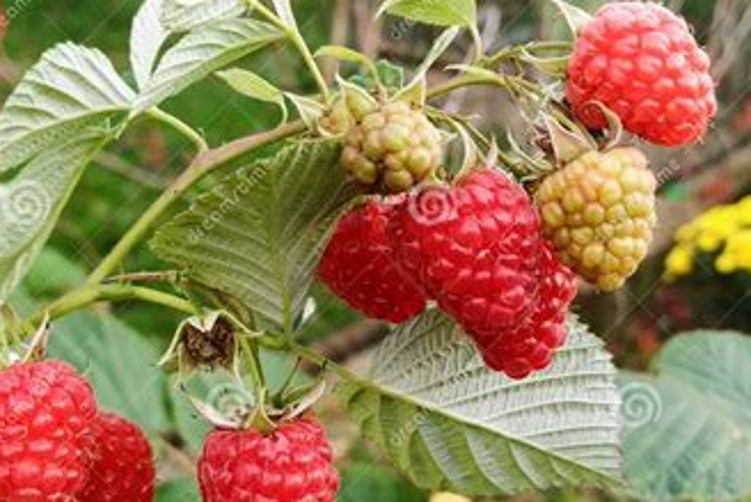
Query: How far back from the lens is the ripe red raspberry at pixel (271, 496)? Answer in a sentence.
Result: The ripe red raspberry at pixel (271, 496) is at a depth of 36.9cm.
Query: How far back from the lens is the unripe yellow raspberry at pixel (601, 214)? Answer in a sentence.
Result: The unripe yellow raspberry at pixel (601, 214) is at a depth of 34.4cm.
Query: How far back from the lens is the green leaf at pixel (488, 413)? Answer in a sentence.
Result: The green leaf at pixel (488, 413) is at a depth of 39.9cm.
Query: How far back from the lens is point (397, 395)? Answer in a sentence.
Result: Point (397, 395) is at a depth of 39.6cm.
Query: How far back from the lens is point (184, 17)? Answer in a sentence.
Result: Point (184, 17) is at a depth of 36.0cm.
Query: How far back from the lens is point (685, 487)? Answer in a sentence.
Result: Point (685, 487) is at a depth of 58.9cm.
